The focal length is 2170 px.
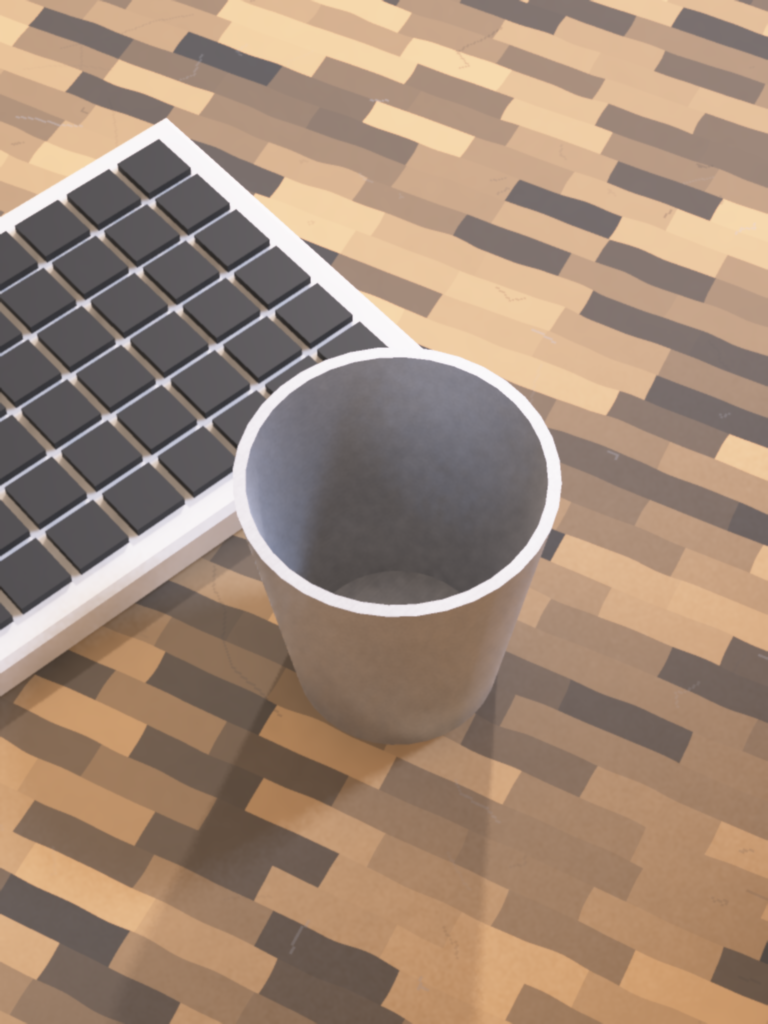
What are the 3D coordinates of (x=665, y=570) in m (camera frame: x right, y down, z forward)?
(0.077, 0.016, 0.595)

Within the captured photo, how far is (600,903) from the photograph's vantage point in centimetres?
54.0

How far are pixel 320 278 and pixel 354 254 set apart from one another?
0.089 feet

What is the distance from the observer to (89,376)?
61.2 cm

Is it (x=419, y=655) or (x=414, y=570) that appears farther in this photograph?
(x=414, y=570)

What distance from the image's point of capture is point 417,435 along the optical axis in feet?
1.81

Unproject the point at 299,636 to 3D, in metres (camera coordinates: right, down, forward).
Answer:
(-0.020, 0.030, 0.524)

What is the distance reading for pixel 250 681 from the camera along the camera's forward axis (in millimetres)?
576

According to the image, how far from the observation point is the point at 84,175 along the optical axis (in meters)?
0.66

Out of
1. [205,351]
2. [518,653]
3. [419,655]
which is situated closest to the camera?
[419,655]

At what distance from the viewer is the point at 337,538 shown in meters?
0.57

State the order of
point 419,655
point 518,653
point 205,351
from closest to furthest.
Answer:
point 419,655
point 518,653
point 205,351

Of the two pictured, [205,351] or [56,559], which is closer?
[56,559]

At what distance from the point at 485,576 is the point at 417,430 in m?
0.05

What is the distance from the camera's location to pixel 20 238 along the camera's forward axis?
2.117 ft

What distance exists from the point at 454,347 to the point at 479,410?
0.11 metres

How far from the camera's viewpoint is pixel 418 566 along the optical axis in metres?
0.59

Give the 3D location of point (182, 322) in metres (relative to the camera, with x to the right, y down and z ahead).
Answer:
(-0.058, -0.054, 0.623)

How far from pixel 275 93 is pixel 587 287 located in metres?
0.13

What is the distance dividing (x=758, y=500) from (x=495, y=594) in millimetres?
139

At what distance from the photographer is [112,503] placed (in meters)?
0.59

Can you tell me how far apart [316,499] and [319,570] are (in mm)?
26

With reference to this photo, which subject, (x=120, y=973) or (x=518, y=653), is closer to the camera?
(x=120, y=973)
